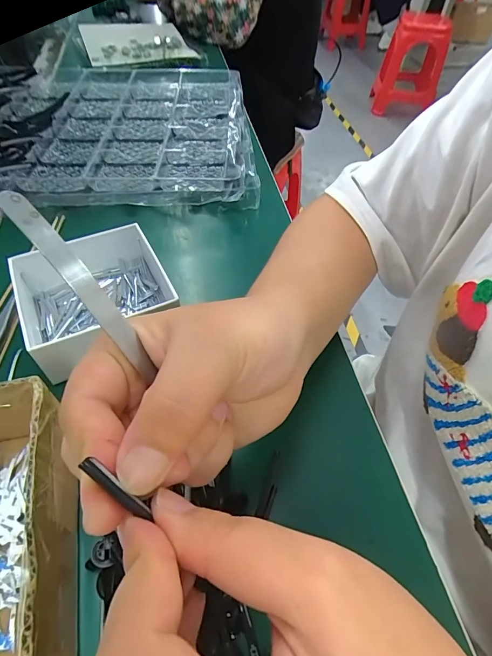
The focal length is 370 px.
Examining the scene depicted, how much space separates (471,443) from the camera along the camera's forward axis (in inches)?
8.96

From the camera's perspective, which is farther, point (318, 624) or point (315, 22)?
point (315, 22)

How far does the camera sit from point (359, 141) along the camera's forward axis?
207.5cm

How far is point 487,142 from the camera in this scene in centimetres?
20.6

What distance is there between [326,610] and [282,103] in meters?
1.10

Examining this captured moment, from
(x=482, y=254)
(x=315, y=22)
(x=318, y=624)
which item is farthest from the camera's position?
(x=315, y=22)

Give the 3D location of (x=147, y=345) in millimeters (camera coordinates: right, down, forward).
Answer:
(-38, 7, 143)

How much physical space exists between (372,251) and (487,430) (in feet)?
0.47

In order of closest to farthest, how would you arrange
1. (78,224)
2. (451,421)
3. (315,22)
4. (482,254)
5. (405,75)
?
1. (482,254)
2. (451,421)
3. (78,224)
4. (315,22)
5. (405,75)

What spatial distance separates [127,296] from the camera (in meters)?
0.31

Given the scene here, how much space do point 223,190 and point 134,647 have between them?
0.37 meters

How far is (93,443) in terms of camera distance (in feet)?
0.36

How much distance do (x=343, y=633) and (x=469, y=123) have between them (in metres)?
0.25

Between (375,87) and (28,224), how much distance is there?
8.938 ft

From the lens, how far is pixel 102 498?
3.98 inches

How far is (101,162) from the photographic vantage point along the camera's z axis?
1.325ft

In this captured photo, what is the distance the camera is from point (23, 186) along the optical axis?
36.7 cm

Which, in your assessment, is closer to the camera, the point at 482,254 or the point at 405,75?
the point at 482,254

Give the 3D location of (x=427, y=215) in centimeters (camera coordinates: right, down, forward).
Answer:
(12.4, -7.7, 25.1)

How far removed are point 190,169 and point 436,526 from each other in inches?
15.75

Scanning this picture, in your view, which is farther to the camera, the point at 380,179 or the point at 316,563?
the point at 380,179

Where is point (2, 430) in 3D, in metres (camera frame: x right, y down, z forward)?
(-0.151, 0.064, 0.230)

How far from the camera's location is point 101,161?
403 millimetres
